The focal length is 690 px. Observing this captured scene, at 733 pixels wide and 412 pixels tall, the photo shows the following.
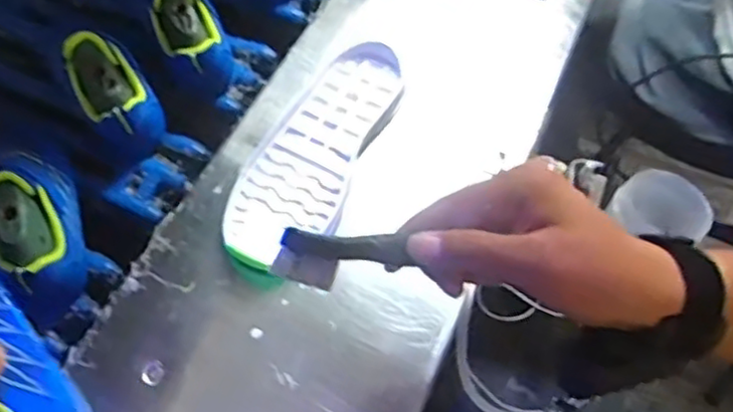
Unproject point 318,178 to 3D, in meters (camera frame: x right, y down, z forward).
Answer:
(-0.041, -0.023, 0.569)

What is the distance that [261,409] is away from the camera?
1.563 ft

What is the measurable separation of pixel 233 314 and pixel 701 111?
0.598 metres

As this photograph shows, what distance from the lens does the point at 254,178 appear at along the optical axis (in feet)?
1.857

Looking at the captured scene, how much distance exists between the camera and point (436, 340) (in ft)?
1.653

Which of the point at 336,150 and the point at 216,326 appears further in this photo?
the point at 336,150

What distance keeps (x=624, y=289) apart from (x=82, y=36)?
476mm

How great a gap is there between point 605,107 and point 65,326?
0.668 metres

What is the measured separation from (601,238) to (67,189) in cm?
42.8

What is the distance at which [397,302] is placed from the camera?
0.516 m

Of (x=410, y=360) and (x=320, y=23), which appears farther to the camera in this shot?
(x=320, y=23)

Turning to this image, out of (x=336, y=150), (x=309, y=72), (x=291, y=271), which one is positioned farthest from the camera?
(x=309, y=72)

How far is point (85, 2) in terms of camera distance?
762mm

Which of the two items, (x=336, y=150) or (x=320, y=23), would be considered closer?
(x=336, y=150)

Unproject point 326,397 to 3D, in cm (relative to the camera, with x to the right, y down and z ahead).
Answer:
(-2.9, 13.3, 48.2)

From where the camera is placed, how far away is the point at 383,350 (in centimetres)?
50.1

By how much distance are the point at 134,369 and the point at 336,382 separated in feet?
0.480

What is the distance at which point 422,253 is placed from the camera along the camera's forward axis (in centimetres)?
36.7

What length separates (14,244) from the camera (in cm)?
47.9

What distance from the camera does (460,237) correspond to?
356 millimetres

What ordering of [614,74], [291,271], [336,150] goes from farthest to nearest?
[614,74] → [336,150] → [291,271]

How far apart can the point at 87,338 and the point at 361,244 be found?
0.854 feet

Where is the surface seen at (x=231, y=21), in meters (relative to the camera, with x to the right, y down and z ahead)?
(-0.152, -0.207, 0.752)
